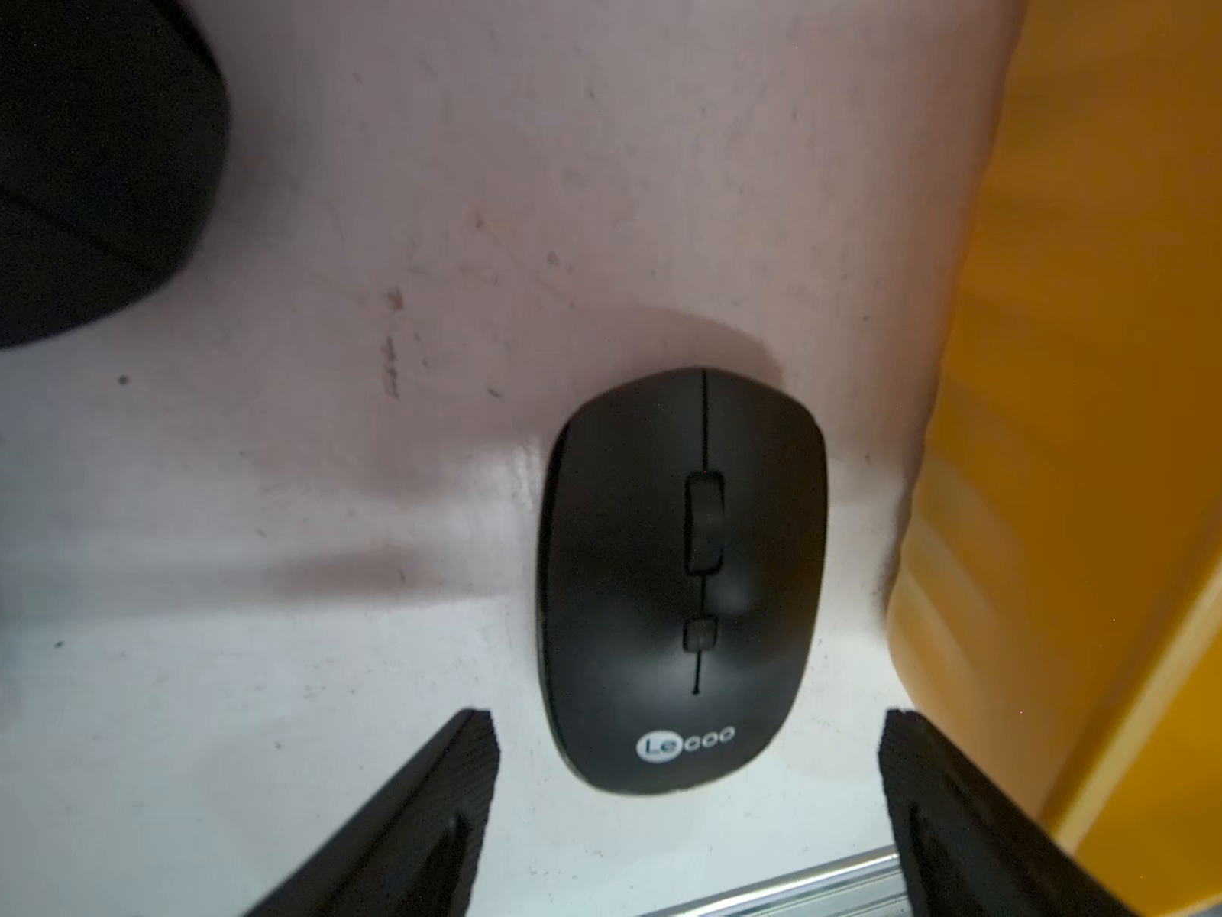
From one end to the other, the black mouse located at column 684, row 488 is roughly 0.085 meters.
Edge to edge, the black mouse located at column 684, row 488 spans 0.054 meters.
